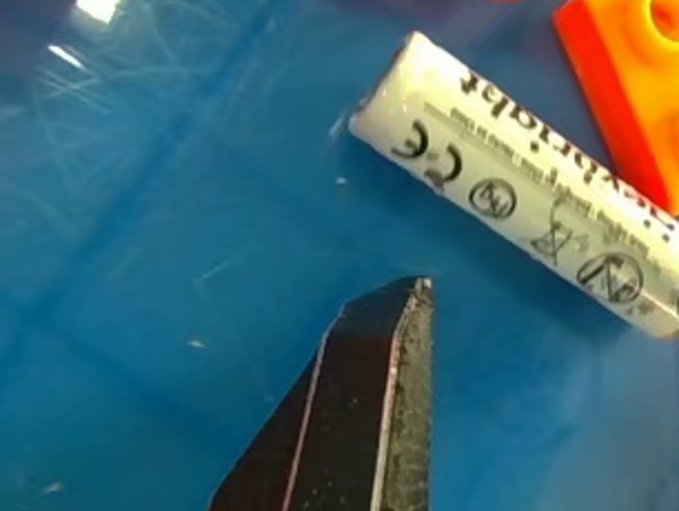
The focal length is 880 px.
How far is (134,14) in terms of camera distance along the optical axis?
109mm

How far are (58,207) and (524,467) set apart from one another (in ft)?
0.219

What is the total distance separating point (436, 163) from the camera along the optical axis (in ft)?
0.356

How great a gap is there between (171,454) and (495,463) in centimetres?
4.1

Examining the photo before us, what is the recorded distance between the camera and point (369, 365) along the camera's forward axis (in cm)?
7.5

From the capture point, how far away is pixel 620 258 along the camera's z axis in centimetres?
11.1

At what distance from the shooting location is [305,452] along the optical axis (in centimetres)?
6.8

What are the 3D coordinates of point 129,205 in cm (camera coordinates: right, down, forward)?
(-2.4, -0.6, 10.6)

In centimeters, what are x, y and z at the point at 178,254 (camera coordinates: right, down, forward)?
(-1.9, 0.0, 10.7)

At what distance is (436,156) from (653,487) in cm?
5.6

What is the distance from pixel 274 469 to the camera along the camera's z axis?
68 mm

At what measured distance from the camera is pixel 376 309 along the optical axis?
0.089 metres

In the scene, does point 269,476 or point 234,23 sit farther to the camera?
point 234,23

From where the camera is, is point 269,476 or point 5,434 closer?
point 269,476

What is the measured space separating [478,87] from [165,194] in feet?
0.131

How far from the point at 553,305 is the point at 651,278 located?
0.014 meters

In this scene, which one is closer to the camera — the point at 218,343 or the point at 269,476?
the point at 269,476

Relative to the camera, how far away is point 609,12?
117 mm

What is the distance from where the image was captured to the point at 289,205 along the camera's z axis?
0.366 ft

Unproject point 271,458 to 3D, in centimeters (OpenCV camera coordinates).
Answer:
(-0.5, 1.6, 6.9)

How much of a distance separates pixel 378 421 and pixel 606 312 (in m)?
0.062
